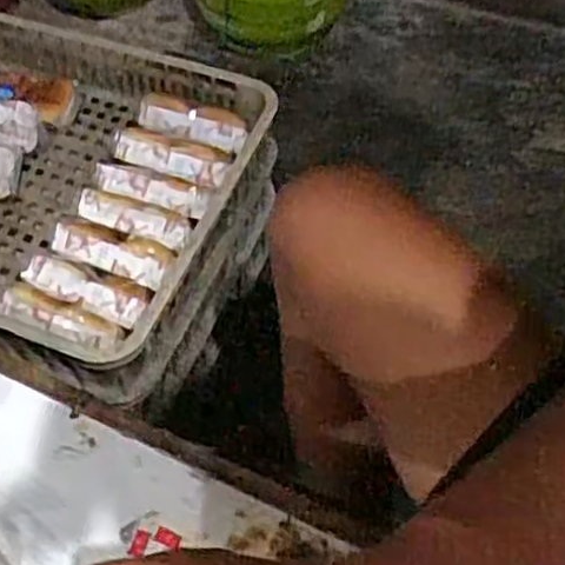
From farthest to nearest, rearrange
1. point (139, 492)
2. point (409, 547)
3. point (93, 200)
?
point (93, 200) → point (139, 492) → point (409, 547)

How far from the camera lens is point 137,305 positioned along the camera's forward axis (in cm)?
81.7

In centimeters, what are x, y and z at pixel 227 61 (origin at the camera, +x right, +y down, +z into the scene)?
(-9.4, -38.0, 139.7)

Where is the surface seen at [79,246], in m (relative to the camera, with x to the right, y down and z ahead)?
(-0.217, -0.038, 0.866)

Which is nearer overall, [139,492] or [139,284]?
[139,492]

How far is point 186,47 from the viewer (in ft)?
4.66

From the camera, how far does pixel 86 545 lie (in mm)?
648

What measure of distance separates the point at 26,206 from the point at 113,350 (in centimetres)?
28.2

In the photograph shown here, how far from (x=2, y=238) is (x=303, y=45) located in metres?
0.66

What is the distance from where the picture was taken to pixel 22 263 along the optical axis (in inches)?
36.51

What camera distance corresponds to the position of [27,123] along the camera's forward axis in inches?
39.50

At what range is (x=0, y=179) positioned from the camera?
3.161 feet

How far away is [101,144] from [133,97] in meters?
0.08

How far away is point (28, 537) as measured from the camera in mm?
649

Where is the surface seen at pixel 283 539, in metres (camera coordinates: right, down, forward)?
(-0.002, 0.197, 0.664)

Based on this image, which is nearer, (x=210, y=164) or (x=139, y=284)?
(x=139, y=284)

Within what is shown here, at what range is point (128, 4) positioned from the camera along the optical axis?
1.46m

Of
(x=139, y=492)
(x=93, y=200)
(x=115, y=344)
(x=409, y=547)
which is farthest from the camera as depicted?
(x=93, y=200)

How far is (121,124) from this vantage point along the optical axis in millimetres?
1074

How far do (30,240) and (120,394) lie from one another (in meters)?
0.24

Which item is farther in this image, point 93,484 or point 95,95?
point 95,95

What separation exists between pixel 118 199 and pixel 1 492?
1.168 feet

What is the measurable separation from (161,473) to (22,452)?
12.0cm
